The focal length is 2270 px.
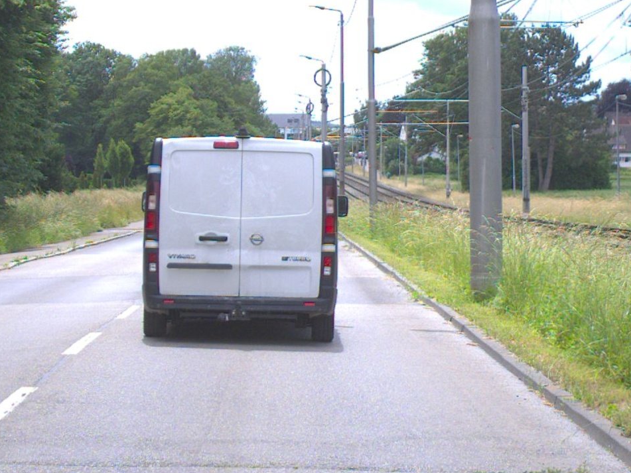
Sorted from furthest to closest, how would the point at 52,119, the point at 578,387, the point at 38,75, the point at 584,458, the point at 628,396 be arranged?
the point at 52,119 → the point at 38,75 → the point at 578,387 → the point at 628,396 → the point at 584,458

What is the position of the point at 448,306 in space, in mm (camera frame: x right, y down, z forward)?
(1722, 898, 29322)

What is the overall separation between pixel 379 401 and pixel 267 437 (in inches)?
94.9

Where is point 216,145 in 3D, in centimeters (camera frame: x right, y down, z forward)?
(-90, -82, 2062)

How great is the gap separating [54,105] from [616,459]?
66.2 metres

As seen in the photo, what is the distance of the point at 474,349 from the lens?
71.3 ft

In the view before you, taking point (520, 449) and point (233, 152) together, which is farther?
point (233, 152)

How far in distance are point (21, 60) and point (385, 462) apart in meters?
56.7

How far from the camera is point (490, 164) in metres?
28.6

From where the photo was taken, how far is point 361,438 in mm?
13747

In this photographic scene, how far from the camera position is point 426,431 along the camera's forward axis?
46.9 feet

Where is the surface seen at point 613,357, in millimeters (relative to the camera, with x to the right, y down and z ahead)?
(2350, 947, 17984)

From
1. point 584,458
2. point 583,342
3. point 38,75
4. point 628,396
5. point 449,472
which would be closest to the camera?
point 449,472

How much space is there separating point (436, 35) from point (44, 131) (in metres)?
19.3

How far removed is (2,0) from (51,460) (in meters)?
45.0

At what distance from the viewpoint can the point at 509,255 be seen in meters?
28.5

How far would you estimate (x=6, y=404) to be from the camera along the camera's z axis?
15.3 m

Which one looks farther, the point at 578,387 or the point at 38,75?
the point at 38,75

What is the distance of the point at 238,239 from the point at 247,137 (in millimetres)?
939

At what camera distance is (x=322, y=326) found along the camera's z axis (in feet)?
69.4

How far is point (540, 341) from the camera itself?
2131 cm

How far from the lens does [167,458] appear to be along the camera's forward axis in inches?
491

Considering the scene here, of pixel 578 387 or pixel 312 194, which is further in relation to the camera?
pixel 312 194
